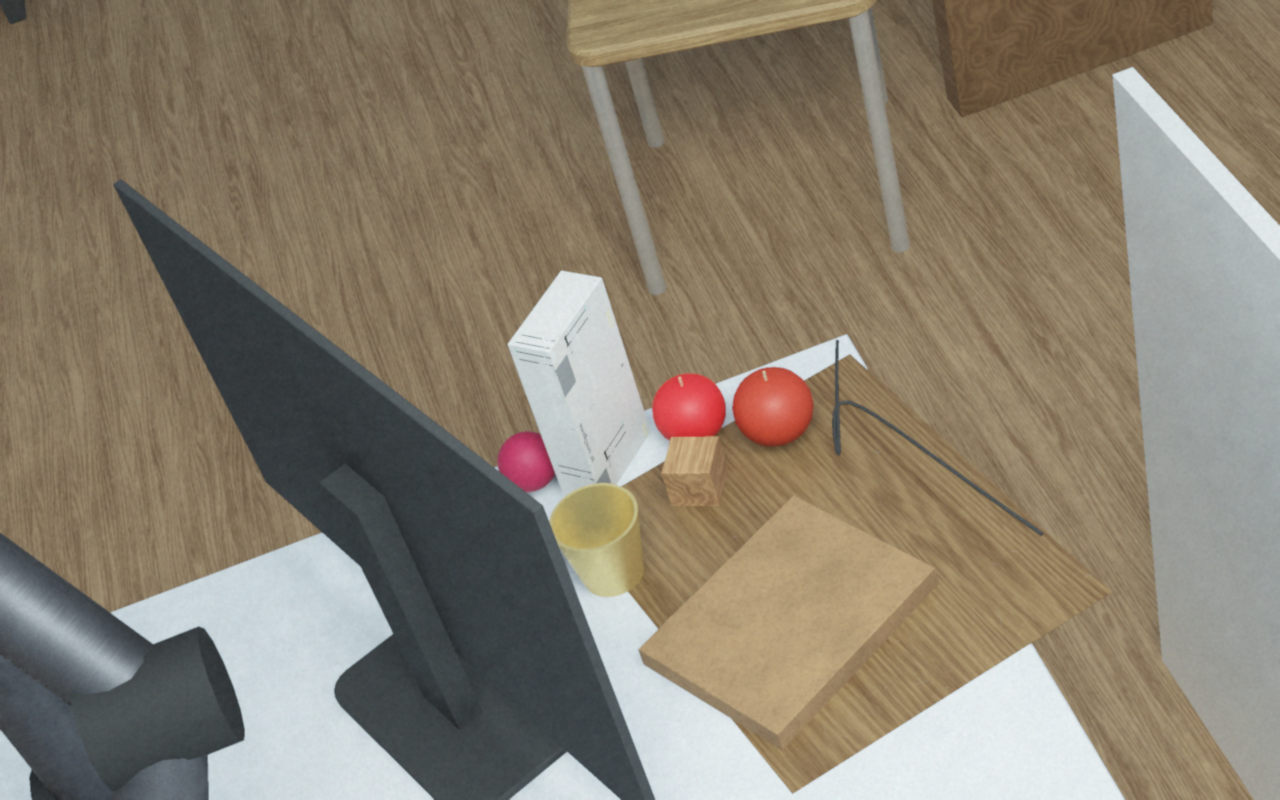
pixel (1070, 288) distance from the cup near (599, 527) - 135 cm
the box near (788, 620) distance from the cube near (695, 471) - 18 cm
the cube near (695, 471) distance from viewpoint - 181 cm
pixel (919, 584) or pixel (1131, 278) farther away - pixel (1131, 278)
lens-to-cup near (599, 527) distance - 181 cm
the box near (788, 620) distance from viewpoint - 169 cm
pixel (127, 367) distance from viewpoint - 332 cm
